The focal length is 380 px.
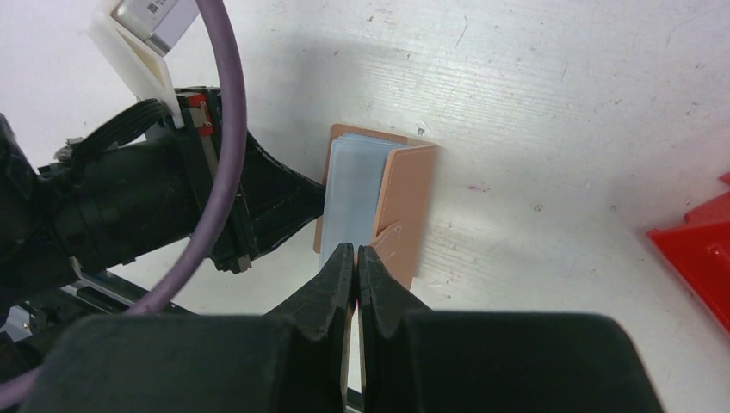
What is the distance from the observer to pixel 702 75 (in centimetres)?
20.7

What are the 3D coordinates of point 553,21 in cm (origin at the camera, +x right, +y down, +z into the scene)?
(11.7, -11.3, 22.6)

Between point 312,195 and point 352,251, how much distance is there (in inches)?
5.25

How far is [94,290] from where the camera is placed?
40.6cm

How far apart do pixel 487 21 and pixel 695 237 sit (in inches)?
6.61

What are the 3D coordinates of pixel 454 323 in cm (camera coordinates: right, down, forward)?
(0.8, 1.0, 3.3)

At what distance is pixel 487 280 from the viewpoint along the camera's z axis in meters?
0.265

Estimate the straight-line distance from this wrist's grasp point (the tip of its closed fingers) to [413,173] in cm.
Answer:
9.2

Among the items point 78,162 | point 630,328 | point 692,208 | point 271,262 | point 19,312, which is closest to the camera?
point 78,162

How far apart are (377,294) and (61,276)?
15.7cm

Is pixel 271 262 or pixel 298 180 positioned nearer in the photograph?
pixel 298 180

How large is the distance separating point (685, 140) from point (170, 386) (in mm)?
280

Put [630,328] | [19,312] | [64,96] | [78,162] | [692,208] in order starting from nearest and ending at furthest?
[78,162] → [692,208] → [630,328] → [64,96] → [19,312]

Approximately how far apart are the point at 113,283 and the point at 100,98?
0.192 meters

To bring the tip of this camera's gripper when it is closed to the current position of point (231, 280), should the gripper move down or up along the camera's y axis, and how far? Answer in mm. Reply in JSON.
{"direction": "down", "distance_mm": 50}

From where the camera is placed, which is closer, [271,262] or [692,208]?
[692,208]

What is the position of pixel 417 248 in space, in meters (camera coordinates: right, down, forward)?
(0.040, 0.031, 0.273)

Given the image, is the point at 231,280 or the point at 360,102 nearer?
the point at 360,102

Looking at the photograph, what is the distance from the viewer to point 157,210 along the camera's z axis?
180 mm

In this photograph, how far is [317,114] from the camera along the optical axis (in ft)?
0.943

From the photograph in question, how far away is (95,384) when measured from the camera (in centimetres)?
2.9

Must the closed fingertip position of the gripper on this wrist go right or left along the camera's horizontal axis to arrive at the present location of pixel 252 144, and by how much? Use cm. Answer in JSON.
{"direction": "left", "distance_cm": 5.9}

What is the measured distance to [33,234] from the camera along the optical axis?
0.152 metres

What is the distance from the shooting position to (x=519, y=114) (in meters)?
0.241

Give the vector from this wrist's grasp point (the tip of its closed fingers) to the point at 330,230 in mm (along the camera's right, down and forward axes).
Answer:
(-21, 0, 127)

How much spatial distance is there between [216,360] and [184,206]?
6.87 inches

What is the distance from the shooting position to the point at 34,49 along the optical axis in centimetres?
37.6
